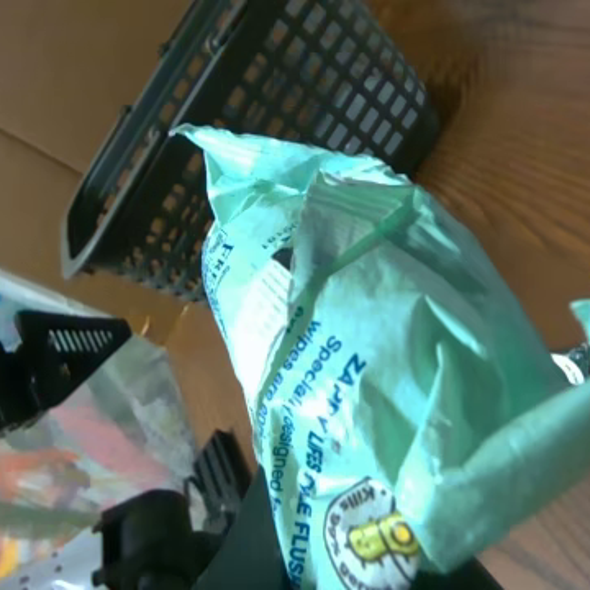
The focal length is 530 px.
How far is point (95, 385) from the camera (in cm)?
99.1
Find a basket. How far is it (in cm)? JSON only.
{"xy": [281, 68], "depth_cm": 50.3}
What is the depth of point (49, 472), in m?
1.030
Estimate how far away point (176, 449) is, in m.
1.107
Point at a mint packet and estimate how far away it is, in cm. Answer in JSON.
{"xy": [394, 410], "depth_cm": 6.7}
